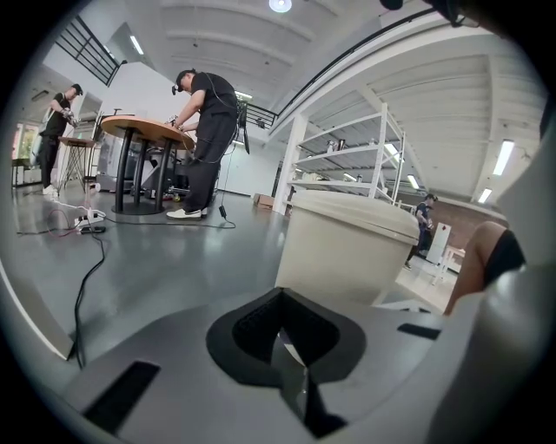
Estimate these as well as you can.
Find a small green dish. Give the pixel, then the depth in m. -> Small green dish not visible.
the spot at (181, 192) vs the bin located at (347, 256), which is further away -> spot at (181, 192)
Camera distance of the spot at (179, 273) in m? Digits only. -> 0.44
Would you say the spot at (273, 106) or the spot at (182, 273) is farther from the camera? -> spot at (273, 106)
